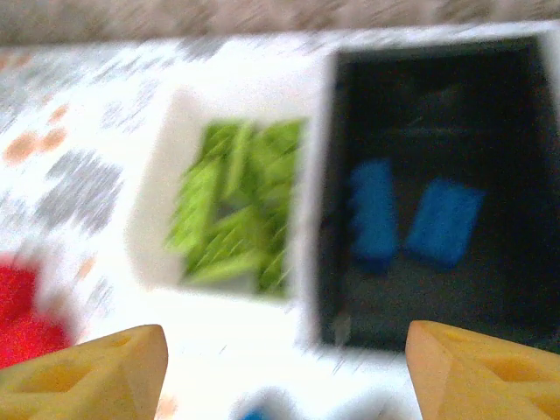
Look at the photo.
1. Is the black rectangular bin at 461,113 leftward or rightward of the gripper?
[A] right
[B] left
A
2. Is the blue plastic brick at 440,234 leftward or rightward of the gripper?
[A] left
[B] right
B
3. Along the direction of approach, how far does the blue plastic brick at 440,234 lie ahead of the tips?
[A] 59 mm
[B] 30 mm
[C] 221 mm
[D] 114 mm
D
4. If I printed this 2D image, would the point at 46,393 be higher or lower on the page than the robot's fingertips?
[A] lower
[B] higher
A
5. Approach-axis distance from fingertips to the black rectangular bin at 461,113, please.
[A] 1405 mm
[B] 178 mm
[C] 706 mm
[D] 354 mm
B
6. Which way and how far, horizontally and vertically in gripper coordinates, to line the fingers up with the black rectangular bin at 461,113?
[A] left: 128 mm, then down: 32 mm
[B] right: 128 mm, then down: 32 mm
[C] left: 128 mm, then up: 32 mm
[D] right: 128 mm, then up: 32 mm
D
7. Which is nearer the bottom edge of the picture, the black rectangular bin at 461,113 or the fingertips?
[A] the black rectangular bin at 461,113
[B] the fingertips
B
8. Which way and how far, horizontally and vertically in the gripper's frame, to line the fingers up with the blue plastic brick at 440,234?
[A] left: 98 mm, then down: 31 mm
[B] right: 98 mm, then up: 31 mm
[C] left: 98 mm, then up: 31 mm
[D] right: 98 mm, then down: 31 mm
D
